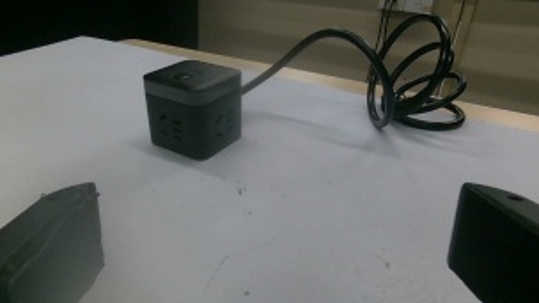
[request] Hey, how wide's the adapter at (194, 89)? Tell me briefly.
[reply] The adapter at (194, 89) is approximately 7 cm in width.
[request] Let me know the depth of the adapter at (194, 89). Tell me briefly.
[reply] The distance from the camera to the adapter at (194, 89) is 27 cm.
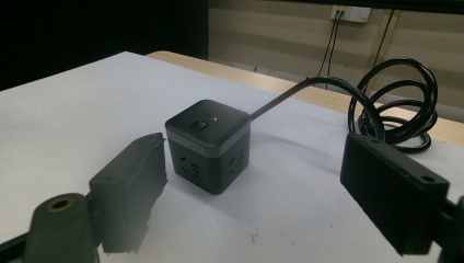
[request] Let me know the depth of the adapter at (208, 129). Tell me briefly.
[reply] The distance from the camera to the adapter at (208, 129) is 20 cm.
